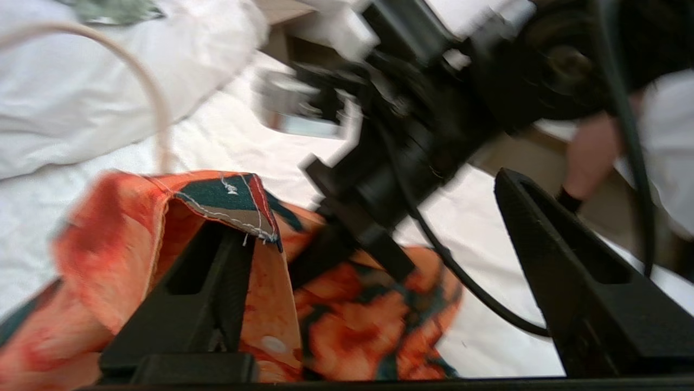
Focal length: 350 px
Give the depth of the point at column 164, row 119 relative to the camera. (Unit: mm) Tell me briefly.

Maybe 816 mm.

How far away from the viewer does the point at column 14, row 229 sit (mm)? Tell me briefly.

616 mm or so.

Judge whether the point at column 465, row 195 lies more than 300 mm away from the camera. Answer yes or no.

Yes

Calculate the distance from the point at column 129, row 105 to the point at column 164, row 119. (Unit: mm) Tell me briefly.

I get 77 mm.

please estimate depth for the point at column 129, row 105
(Unit: mm) Tell me briefly.

Looks like 758 mm.

Determine whether the point at column 234, row 48 is positioned at a distance of less than 400 mm from the camera. Answer yes or no.

No

How far off is the point at column 69, row 129 from whoever took this picture (mm)? Tell me briefly.

I'd estimate 711 mm.

